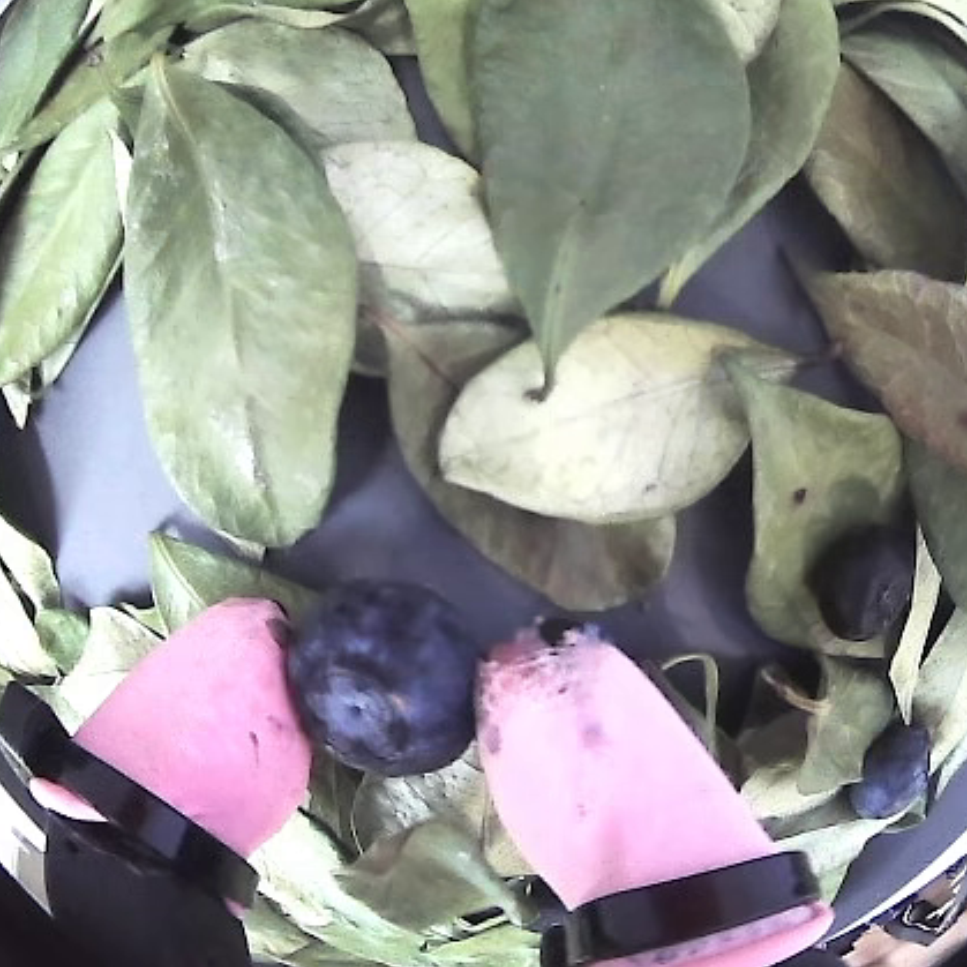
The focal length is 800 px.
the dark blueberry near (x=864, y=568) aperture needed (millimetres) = 13
